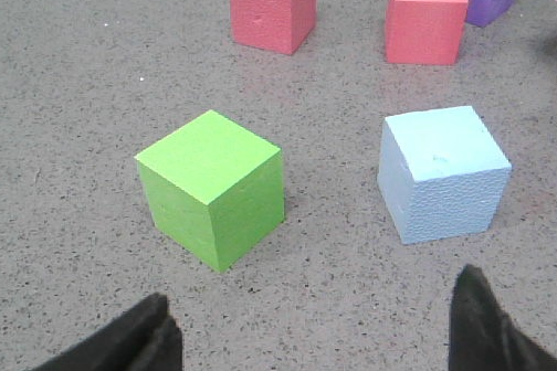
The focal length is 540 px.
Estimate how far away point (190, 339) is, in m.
0.30
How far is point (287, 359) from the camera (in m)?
0.29
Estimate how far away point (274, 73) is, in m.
0.48
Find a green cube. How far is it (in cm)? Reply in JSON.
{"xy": [211, 176], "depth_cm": 30.1}
